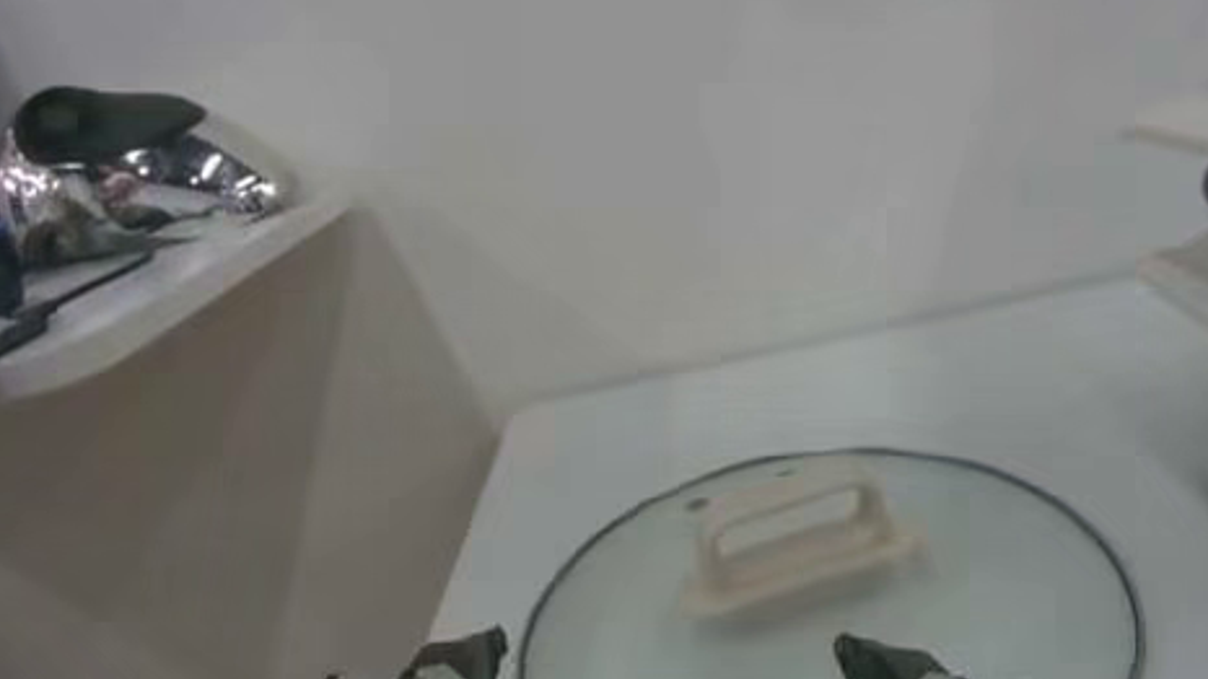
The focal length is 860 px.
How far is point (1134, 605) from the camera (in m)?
0.361
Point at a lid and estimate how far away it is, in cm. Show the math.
Position in the image: (732, 592)
Edge pixels: (563, 569), (1142, 636)
Span in pixels = sqrt((1142 - 563)**2 + (636 - 569)**2) = 583 px
Real span ~ 28.3 cm
Depth = focal length * real span / span in pixels = 860 * 28.3 / 583 = 41.7 cm
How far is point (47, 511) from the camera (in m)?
0.771
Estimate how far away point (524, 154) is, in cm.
62.3
